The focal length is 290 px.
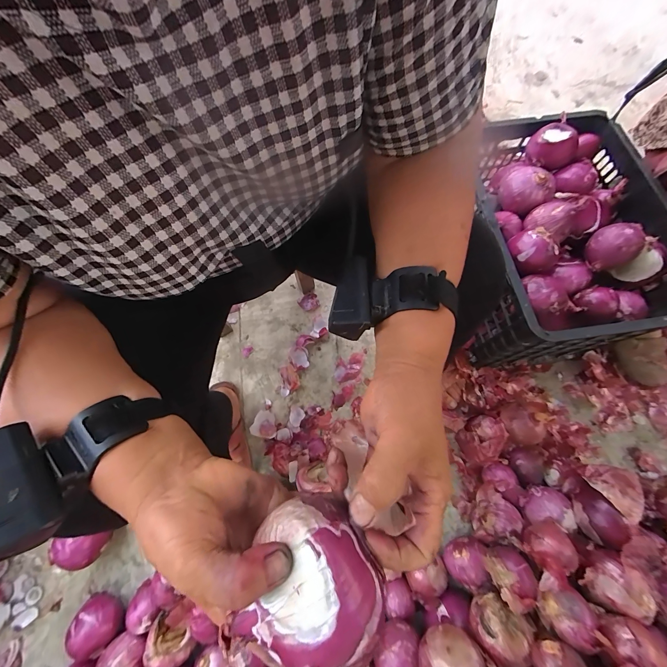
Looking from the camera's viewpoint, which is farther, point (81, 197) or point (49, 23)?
point (81, 197)

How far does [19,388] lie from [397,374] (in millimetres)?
264

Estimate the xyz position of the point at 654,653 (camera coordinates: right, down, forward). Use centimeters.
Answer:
(44.0, 43.9, 39.4)

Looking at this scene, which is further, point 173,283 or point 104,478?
point 173,283

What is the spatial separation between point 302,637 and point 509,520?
556 millimetres

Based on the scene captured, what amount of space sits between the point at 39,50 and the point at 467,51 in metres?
0.241

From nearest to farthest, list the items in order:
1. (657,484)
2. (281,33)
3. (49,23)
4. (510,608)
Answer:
(49,23), (281,33), (510,608), (657,484)

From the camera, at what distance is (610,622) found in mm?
428

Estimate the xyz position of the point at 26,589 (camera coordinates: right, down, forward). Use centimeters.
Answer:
(-62.7, 52.3, 58.5)

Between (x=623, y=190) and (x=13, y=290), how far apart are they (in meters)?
0.934

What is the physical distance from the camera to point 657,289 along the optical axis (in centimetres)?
54.7

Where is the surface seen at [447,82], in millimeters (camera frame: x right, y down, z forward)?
(81, -178, 204)

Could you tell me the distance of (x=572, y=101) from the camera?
3.328ft

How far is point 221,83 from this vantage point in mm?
162

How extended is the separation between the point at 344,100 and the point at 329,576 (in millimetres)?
284

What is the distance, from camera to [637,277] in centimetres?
52.6

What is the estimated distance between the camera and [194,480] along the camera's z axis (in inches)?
7.38

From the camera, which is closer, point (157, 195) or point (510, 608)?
point (157, 195)

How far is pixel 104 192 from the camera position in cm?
17.5

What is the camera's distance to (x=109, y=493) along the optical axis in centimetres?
18.2

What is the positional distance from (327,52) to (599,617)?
776mm

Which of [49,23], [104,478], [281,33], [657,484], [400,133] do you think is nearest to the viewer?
[49,23]

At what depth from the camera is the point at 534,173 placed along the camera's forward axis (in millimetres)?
542
